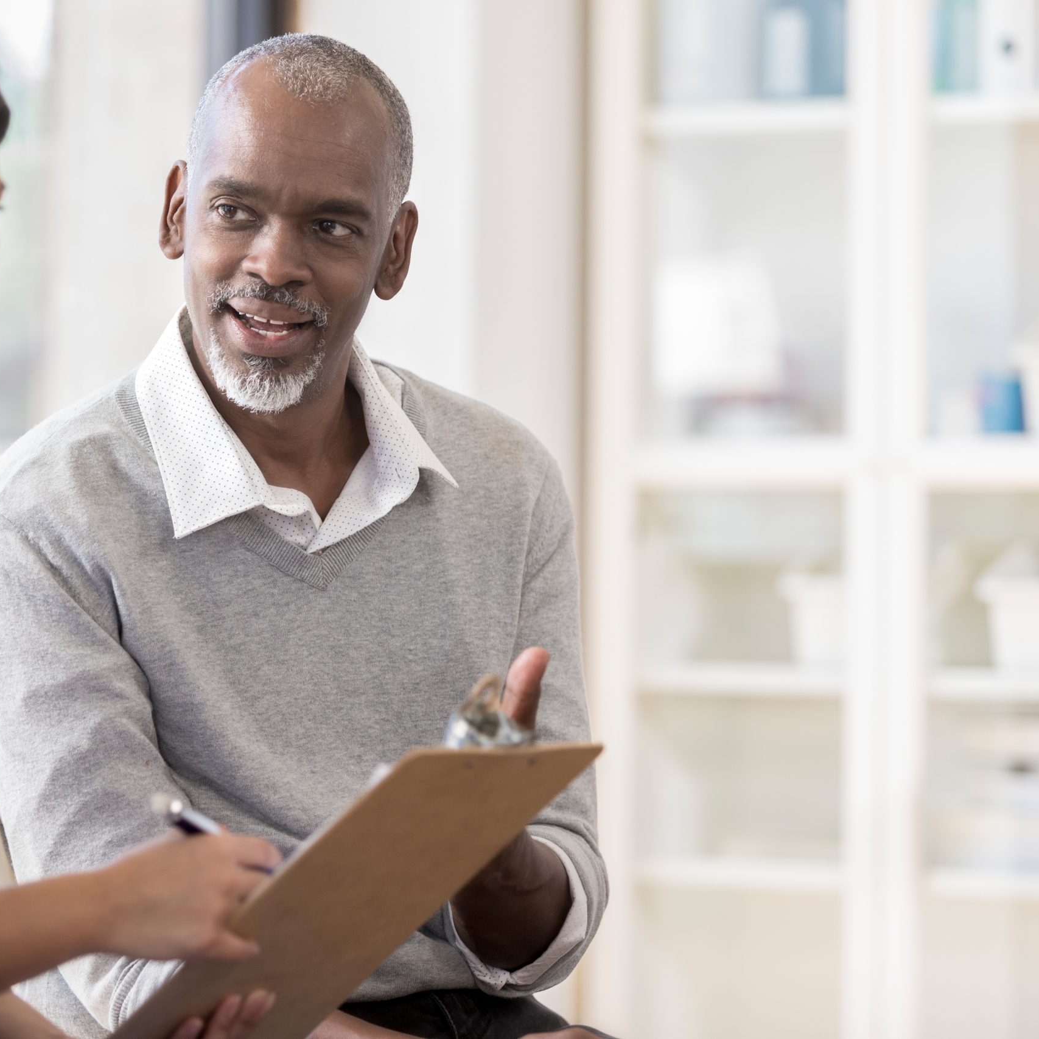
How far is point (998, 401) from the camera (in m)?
5.227
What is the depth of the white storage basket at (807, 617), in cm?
553.5
